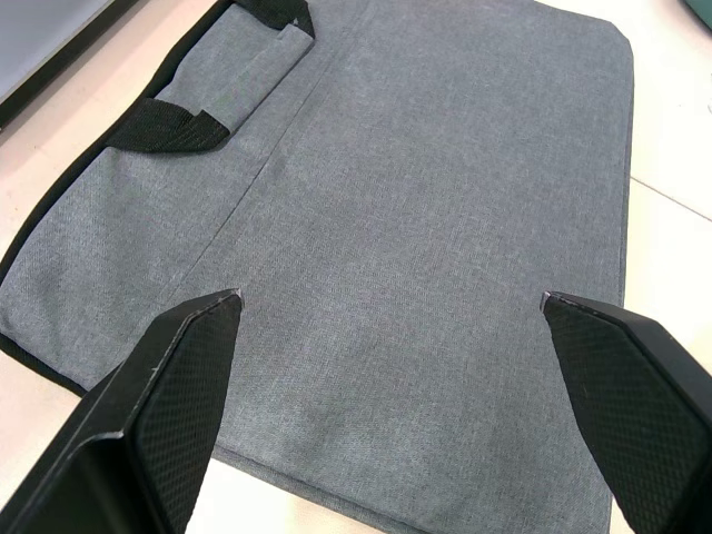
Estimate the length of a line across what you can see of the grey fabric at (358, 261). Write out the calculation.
Actual size ~ 28.1 cm
Edge pixels: (24, 246), (622, 274)
Apparent size = sqrt((622 - 24)**2 + (274 - 246)**2) = 599 px
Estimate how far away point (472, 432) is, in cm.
18.0
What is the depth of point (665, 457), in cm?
6.2
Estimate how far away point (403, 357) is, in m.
0.191
